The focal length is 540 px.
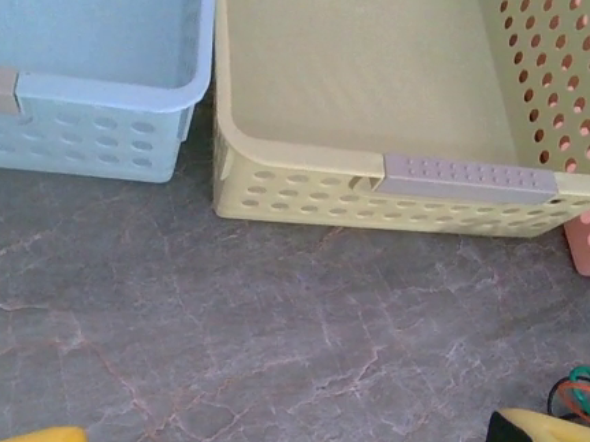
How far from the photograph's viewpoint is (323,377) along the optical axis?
25.4 centimetres

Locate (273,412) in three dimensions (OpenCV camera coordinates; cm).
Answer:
(-1.0, 8.7, 24.1)

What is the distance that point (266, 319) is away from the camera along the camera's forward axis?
0.258 meters

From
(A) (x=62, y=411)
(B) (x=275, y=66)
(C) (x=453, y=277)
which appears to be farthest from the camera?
(B) (x=275, y=66)

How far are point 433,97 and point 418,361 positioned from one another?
0.169 meters

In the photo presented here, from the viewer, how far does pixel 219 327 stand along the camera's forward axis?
250 millimetres

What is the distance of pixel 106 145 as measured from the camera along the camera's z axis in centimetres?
22.7

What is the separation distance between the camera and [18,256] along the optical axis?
23.8 cm

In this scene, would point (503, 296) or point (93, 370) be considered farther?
point (503, 296)

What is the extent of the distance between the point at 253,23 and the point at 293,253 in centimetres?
14.9

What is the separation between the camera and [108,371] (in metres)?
0.229

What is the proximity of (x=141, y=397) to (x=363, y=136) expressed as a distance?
187mm

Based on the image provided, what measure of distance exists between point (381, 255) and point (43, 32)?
0.218 meters

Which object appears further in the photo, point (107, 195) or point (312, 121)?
point (312, 121)

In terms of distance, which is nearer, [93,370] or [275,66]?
[93,370]

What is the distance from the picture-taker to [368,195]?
24.7 cm

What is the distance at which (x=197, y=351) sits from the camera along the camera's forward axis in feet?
0.797

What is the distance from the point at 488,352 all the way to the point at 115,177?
21.1cm

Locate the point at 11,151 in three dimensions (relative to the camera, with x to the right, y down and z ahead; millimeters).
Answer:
(-124, -30, 232)

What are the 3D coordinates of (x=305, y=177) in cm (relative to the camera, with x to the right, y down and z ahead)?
(0.5, -1.8, 23.0)

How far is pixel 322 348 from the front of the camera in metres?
0.260

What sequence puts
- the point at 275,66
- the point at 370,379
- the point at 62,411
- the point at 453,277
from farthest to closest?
the point at 275,66 → the point at 453,277 → the point at 370,379 → the point at 62,411

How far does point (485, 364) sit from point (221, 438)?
14.2 cm
